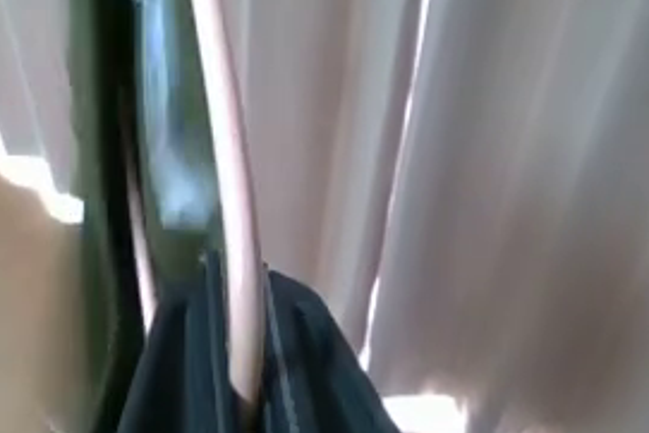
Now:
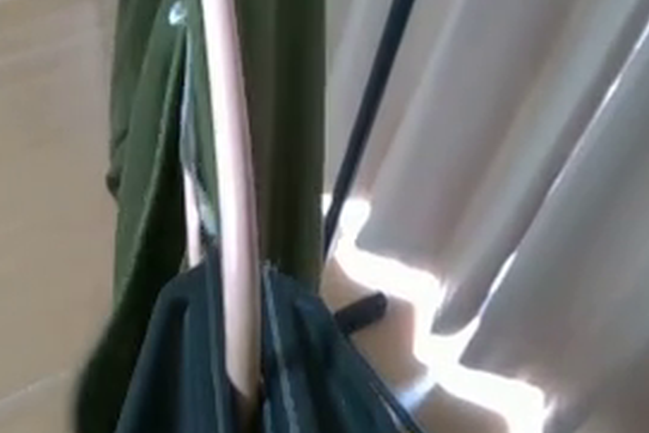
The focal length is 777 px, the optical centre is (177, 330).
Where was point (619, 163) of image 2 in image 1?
[440, 167]
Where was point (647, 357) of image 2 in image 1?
[533, 337]
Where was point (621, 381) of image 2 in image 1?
[518, 366]
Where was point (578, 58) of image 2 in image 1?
[368, 82]
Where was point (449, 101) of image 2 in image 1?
[266, 153]
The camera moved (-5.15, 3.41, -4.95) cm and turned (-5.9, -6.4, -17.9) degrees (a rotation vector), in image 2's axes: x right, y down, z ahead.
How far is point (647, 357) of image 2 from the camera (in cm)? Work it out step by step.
In image 1: (533, 337)
Lens distortion: too large to triangulate
Depth by eye ≈ 98.0 cm
